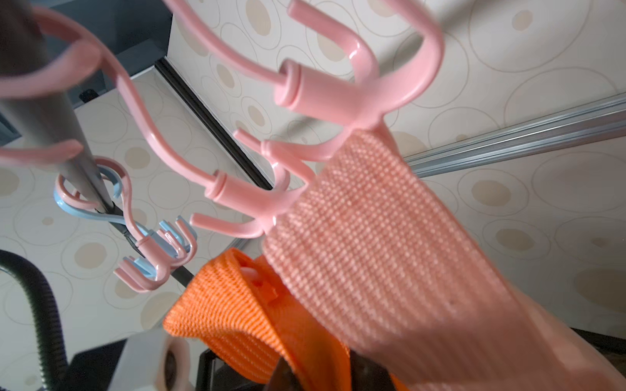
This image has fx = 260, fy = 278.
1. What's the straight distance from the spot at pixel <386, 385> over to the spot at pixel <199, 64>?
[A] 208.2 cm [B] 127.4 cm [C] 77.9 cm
C
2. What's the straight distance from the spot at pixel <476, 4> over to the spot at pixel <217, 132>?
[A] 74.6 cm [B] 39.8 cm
A
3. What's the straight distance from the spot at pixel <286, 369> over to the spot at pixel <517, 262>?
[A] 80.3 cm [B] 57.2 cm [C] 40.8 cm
B
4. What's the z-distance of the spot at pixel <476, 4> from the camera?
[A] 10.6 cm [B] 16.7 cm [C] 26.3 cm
C
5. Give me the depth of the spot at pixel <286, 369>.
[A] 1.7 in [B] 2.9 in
B
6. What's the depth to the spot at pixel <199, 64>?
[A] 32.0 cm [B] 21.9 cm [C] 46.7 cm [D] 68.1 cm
D
